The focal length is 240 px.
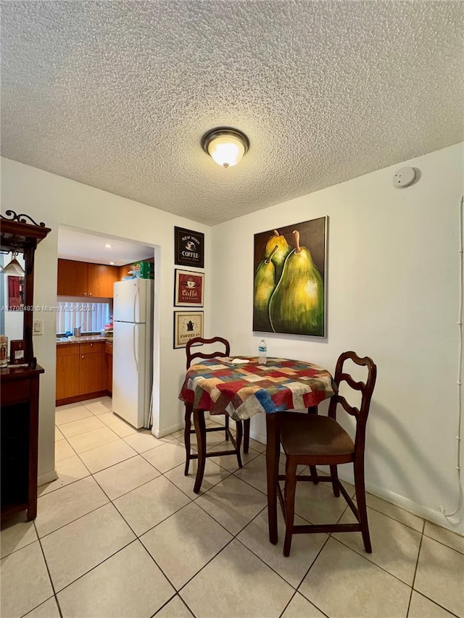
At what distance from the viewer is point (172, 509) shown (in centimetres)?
163

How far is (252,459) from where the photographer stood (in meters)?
2.22

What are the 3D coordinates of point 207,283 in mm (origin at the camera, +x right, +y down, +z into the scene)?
(-320, -335, 3154)

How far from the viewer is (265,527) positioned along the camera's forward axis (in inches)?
59.3

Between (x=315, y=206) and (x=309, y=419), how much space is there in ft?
5.96

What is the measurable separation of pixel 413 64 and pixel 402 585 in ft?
8.09

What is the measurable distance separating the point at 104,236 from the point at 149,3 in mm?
1781

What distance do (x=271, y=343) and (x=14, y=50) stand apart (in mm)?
2485

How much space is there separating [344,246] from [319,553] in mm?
2081

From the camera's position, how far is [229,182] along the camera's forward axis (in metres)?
2.06

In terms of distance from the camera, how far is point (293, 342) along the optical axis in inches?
92.4

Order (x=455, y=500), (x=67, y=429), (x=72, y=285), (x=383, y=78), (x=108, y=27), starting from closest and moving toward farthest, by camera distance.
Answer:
(x=108, y=27), (x=383, y=78), (x=455, y=500), (x=67, y=429), (x=72, y=285)

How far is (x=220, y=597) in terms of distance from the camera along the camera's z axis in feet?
3.69

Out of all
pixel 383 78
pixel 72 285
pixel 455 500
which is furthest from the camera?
pixel 72 285

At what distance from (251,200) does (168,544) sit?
2724mm

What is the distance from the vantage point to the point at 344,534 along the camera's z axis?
148cm

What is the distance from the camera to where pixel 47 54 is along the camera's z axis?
1.04 m

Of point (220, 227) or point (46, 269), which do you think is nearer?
point (46, 269)

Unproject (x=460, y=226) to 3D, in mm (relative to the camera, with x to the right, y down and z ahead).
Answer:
(1465, -529, 1531)

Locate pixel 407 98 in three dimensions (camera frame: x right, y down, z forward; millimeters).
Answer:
(905, -1087, 1236)

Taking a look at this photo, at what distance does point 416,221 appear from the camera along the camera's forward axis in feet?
5.55

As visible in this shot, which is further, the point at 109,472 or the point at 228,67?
the point at 109,472
